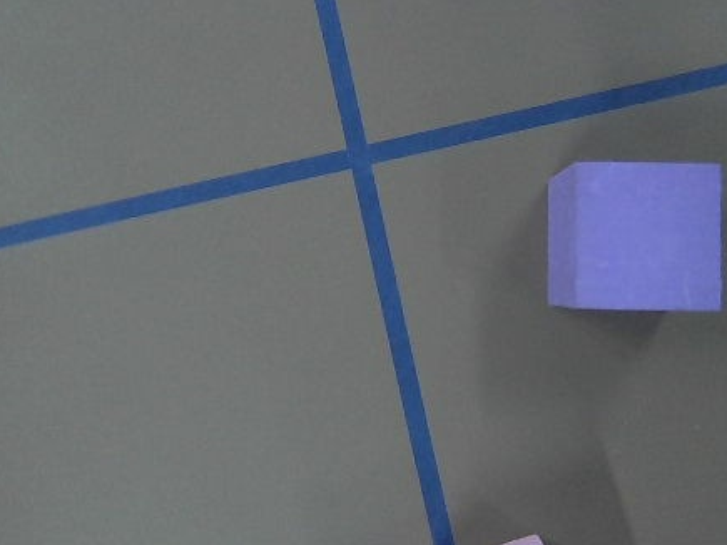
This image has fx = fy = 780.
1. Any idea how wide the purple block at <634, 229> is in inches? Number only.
2.9
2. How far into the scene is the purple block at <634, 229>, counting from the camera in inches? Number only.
12.3
